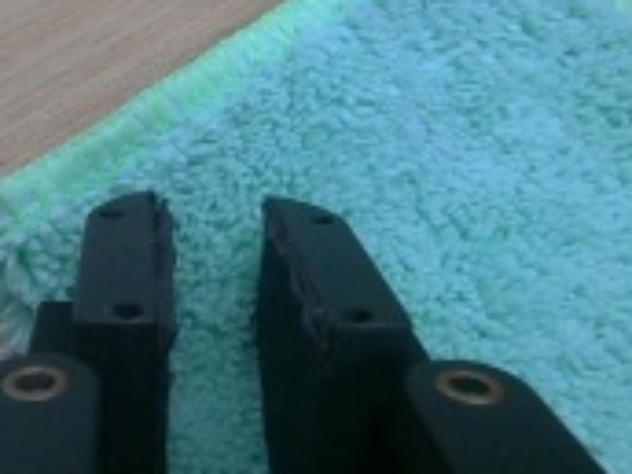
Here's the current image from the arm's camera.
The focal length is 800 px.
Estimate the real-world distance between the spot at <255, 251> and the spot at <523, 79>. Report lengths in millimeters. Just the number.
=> 61
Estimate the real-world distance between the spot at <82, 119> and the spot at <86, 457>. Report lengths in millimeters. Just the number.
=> 72
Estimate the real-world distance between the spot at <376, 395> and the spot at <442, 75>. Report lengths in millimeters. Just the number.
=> 72
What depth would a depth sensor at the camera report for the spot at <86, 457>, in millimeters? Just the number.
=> 61
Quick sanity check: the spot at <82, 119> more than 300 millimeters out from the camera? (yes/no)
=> No.
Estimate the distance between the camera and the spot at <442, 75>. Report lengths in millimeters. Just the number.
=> 137
